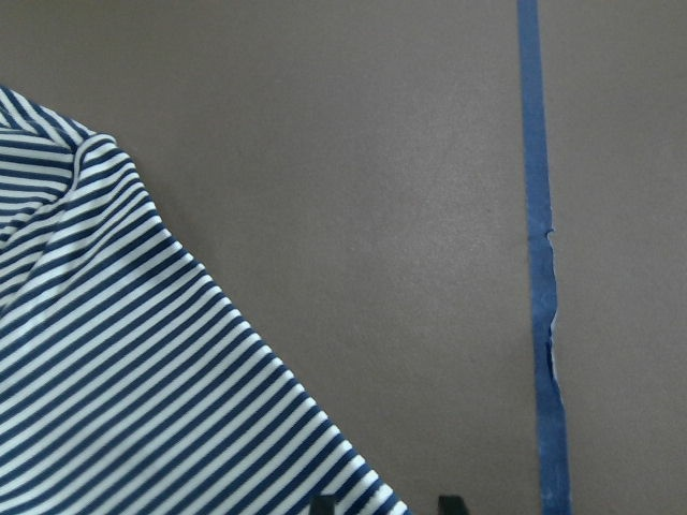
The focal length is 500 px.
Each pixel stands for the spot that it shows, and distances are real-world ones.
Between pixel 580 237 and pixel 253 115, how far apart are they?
0.149 metres

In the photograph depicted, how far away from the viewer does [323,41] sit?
24.2 centimetres

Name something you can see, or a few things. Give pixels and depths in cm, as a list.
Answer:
- sleeve (128, 376): 17.5 cm

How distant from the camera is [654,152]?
0.706ft

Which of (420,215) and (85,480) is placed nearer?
(85,480)

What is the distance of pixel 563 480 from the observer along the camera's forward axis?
165 mm

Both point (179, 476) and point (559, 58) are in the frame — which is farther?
point (559, 58)

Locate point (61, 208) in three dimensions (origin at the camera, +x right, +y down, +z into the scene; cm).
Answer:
(-11.3, -1.9, 19.9)

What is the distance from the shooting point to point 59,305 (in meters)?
0.181

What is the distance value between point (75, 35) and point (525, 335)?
0.826 feet

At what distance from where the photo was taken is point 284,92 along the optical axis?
0.230m

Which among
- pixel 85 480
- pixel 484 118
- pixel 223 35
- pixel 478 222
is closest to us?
pixel 85 480

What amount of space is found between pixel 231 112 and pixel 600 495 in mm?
208

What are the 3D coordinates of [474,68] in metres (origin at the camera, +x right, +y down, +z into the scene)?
(0.061, -0.089, 0.234)

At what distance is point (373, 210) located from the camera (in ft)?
0.674

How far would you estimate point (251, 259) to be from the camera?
0.648 ft

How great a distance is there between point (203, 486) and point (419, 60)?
7.93 inches

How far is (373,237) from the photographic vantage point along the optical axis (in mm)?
201
